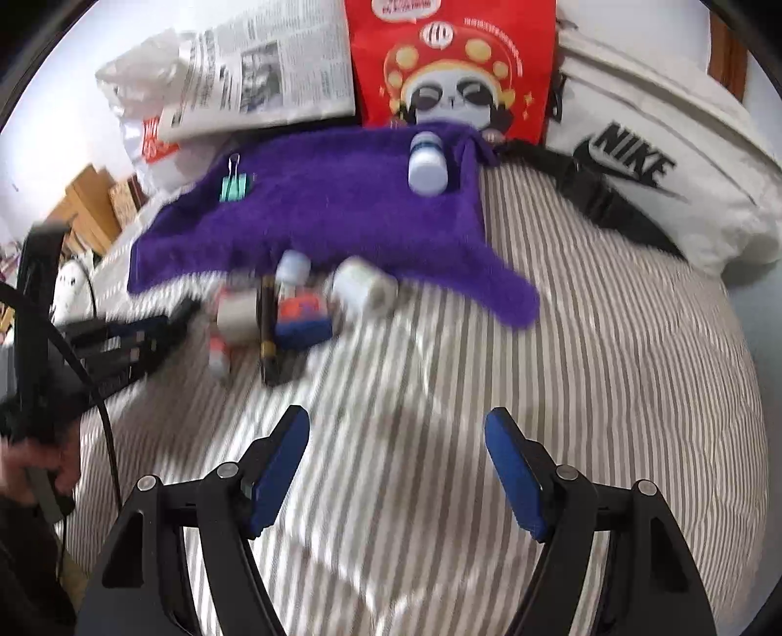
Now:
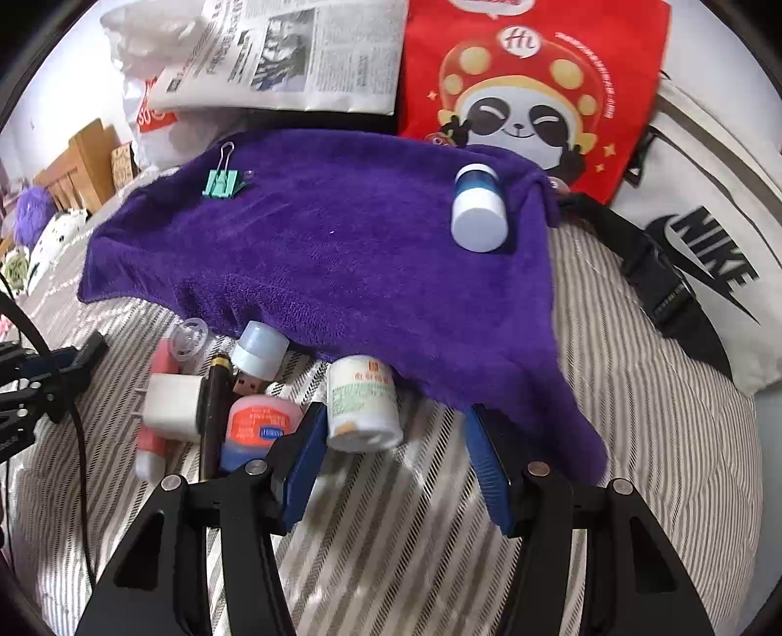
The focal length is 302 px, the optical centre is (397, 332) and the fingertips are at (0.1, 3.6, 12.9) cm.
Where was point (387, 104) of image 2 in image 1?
[349, 104]
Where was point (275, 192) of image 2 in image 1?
[277, 184]
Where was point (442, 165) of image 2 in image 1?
[397, 140]
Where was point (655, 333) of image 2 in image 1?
[592, 227]
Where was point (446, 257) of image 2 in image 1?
[409, 200]
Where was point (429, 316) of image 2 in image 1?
[400, 231]
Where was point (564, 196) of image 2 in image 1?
[498, 144]
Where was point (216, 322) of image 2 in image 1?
[258, 265]
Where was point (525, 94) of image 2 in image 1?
[450, 73]
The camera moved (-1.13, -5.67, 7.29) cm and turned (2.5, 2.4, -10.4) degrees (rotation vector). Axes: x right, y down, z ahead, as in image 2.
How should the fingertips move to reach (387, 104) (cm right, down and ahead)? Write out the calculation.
Match in image 1: (349, 104)
Lens distortion: too large to triangulate
Depth by eye ≈ 22.2 cm
Right of the camera ≈ -0.9 cm
Down from the camera ≈ -21.2 cm
From the fingertips = (right, down, depth) - fingertips = (-0.9, -21.2, 22.2) - (0.1, 3.6, 12.9) = (-1.0, -24.8, 9.3) cm
Is that point where the fingertips would close? no
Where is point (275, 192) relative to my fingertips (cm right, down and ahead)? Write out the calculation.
Match in image 1: (277, 184)
Lens distortion: large, but it mostly cancels out here
With the camera's turn undone = (277, 184) rotated by (-2.5, -2.4, 10.4) degrees = (293, 178)
Parallax in x = 293 - 275 = 18 px
Pixels from centre = 293 - 397 = -104 px
Depth = (focal length · move right - pixels from centre · move ahead) / parallax = (302 · (-1.13) - (-104) · 7.29) / 18 = (-341.26 - (-758.16)) / 18 = 416.9 / 18 = 23.2 cm
Right of the camera ≈ -10.8 cm
Down from the camera ≈ -12.5 cm
From the fingertips = (right, down, depth) - fingertips = (-10.8, -12.5, 23.2) - (0.1, 3.6, 12.9) = (-10.9, -16.1, 10.3) cm
Is that point where the fingertips would close? no
